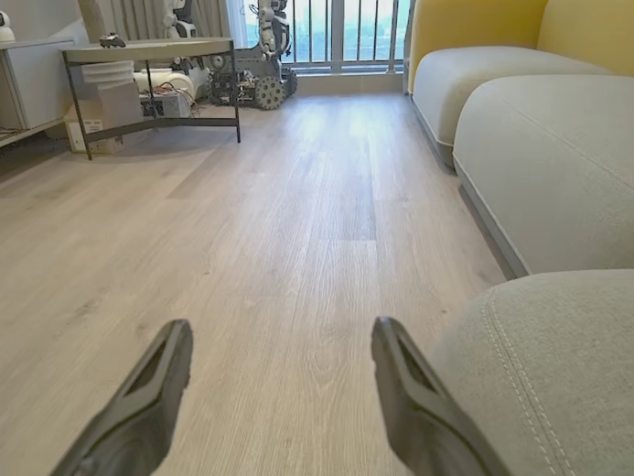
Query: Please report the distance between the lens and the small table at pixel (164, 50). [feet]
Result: 6.4 ft
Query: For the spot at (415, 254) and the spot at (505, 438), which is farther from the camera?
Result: the spot at (415, 254)
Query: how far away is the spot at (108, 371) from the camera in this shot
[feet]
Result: 2.6 ft
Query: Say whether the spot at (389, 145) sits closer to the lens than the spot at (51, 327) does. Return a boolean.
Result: false
